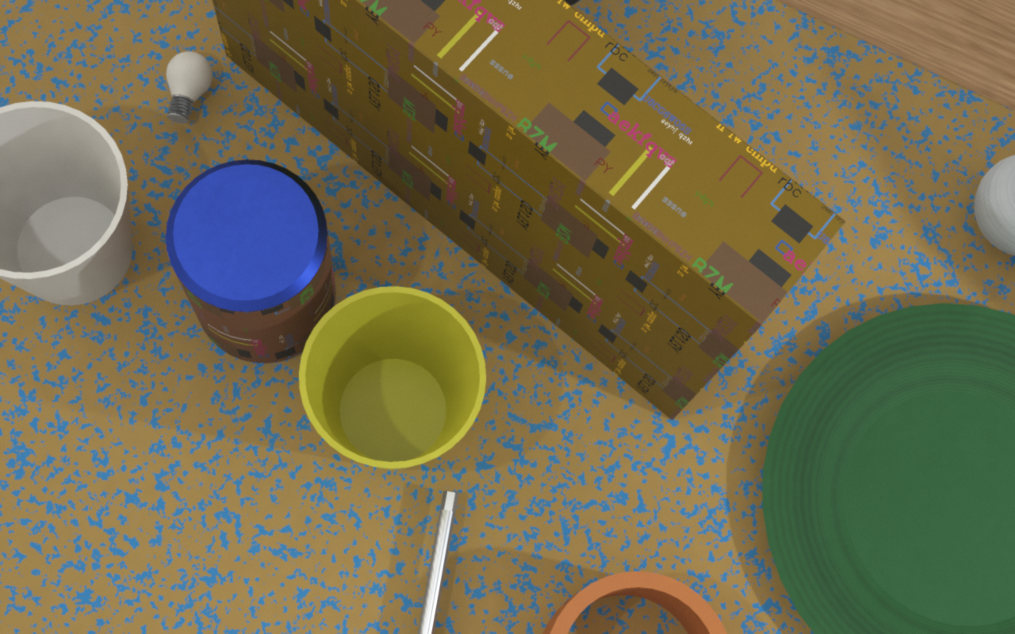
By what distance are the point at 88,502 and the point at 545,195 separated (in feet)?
0.957

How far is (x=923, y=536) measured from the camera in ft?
2.518

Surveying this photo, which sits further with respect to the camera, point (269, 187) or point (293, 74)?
point (293, 74)

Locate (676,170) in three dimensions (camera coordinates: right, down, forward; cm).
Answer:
(6.9, -6.0, 60.2)

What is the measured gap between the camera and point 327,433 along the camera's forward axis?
677 millimetres

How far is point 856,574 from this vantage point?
757 millimetres

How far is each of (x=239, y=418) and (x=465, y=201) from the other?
0.166 meters

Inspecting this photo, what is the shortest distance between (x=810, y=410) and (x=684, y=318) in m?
0.161

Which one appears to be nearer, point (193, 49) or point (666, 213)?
point (666, 213)

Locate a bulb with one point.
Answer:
(186, 83)

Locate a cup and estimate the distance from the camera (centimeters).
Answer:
(392, 377), 76.9 centimeters

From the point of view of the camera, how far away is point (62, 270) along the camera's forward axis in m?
0.679

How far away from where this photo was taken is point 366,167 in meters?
0.796

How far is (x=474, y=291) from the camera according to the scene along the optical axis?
78.9cm

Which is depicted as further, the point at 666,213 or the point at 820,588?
the point at 820,588

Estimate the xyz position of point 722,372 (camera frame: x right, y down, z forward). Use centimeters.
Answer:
(11.6, 3.0, 78.7)

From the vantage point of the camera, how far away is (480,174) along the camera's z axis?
678 millimetres

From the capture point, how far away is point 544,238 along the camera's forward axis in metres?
0.687

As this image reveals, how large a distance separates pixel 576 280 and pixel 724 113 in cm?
18.1
